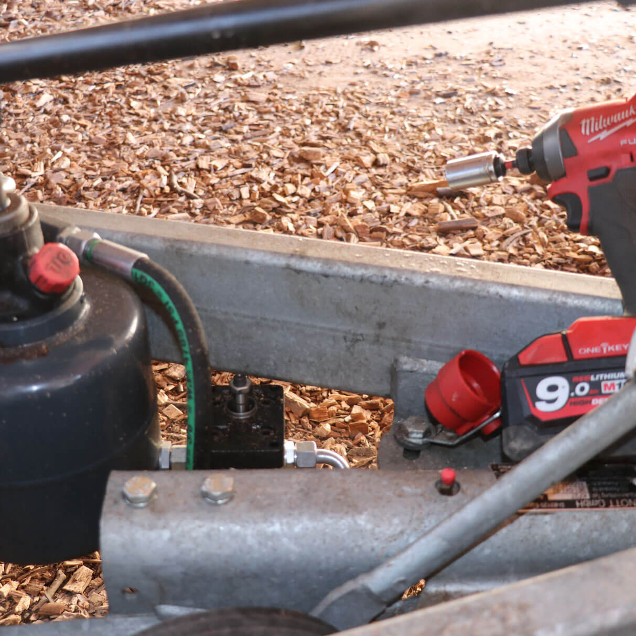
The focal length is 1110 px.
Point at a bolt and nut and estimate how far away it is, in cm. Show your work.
Location: (414, 431)
Edges: (396, 434), (433, 428)
Size in the image = sqrt((433 - 396)^2 + (434 - 428)^2) = 37 px
Real size: about 2.6 cm
Depth = focal length * real size / size in the image = 1110 * 2.6 / 37 = 78.0 cm
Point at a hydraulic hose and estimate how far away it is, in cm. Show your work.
Location: (174, 309)
Edges: (46, 217), (203, 465)
Size in the image = sqrt((203 - 46)^2 + (465 - 217)^2) = 294 px
Real size: about 17.7 cm
Depth = focal length * real size / size in the image = 1110 * 17.7 / 294 = 66.8 cm
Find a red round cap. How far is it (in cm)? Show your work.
Location: (53, 268)
Edges: (38, 288), (68, 249)
Size in the image = sqrt((68 - 38)^2 + (288 - 249)^2) = 49 px
Real size: about 2.9 cm
Depth = focal length * real size / size in the image = 1110 * 2.9 / 49 = 65.7 cm
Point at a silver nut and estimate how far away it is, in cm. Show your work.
Location: (77, 240)
Edges: (60, 233), (88, 245)
Size in the image = sqrt((88 - 60)^2 + (245 - 233)^2) = 30 px
Real size: about 2.0 cm
Depth = focal length * real size / size in the image = 1110 * 2.0 / 30 = 74.0 cm
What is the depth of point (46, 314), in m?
0.659
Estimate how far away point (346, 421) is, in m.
0.992
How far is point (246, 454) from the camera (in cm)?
72.4
